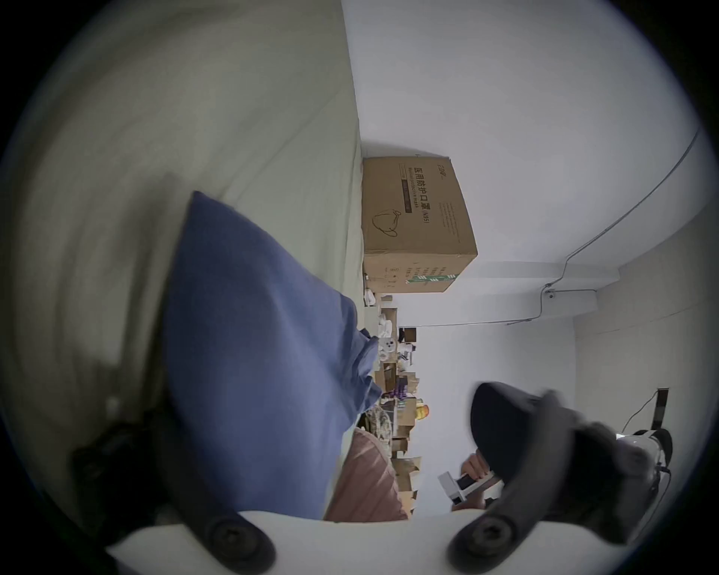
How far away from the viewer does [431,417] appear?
2.834m

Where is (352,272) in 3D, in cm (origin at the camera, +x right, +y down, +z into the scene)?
(-1.6, -3.7, 48.9)

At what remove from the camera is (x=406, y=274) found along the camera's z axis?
99.9 cm

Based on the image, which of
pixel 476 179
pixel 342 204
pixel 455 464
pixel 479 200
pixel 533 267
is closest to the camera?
pixel 342 204

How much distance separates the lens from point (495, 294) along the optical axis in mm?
2983

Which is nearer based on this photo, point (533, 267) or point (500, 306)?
point (533, 267)

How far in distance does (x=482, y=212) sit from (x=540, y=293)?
285.8 cm

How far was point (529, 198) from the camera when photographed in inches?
45.30

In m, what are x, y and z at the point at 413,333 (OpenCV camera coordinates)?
(0.786, 0.664, 3.020)

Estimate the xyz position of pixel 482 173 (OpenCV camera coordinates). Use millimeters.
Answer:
(755, -706, 1041)

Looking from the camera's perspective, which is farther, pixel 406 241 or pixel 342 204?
pixel 406 241

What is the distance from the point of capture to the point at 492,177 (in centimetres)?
105.4

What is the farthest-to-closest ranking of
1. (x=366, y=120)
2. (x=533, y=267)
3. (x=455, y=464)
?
(x=455, y=464), (x=533, y=267), (x=366, y=120)

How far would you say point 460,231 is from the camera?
83.6 cm

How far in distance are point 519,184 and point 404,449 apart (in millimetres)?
3406

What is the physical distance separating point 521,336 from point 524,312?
1.415 ft

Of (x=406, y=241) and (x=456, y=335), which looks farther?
(x=456, y=335)

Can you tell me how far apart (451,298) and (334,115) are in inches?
124.86

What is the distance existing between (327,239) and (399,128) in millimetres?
944

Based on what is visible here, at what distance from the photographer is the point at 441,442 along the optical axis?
2700 millimetres

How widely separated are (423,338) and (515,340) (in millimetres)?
1699

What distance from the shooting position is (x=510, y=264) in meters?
2.256

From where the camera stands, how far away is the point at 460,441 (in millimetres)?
2660
